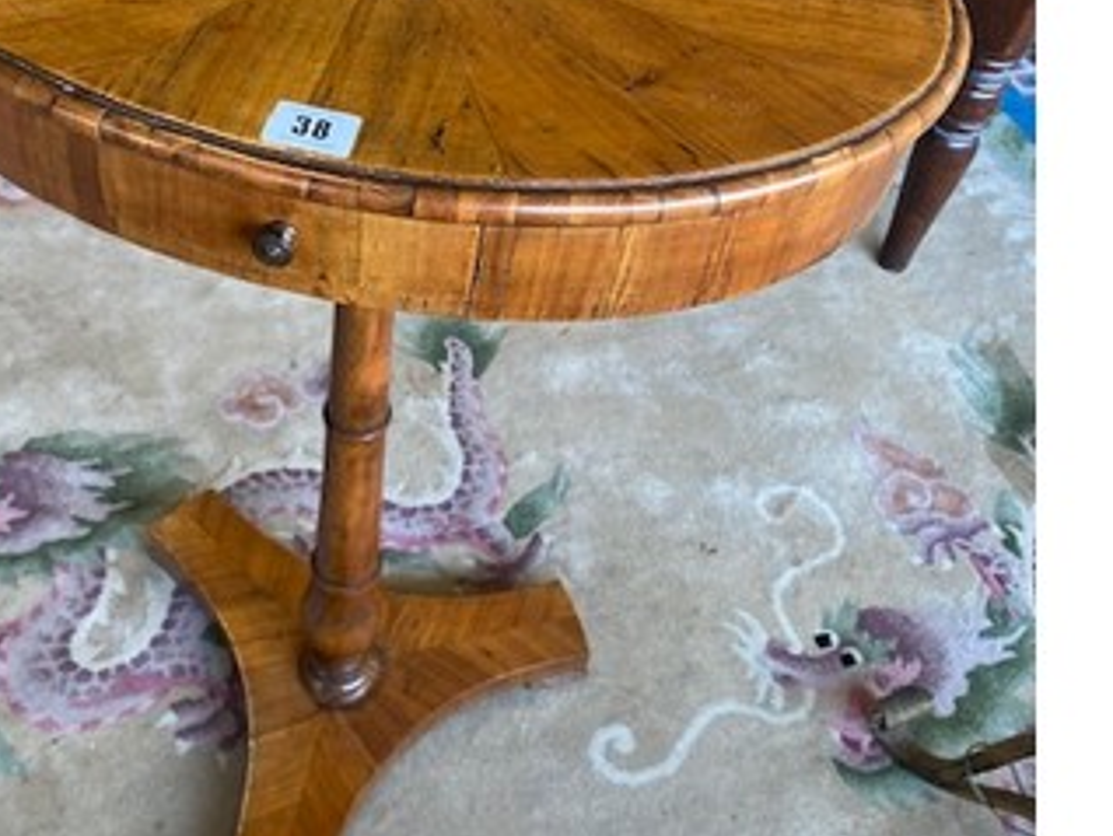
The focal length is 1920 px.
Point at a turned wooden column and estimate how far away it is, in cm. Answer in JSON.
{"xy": [351, 515], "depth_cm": 129.8}
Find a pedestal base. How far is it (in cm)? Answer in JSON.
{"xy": [348, 736], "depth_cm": 138.1}
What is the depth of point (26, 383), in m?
1.656
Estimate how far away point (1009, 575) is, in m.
1.570
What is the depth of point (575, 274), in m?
0.957
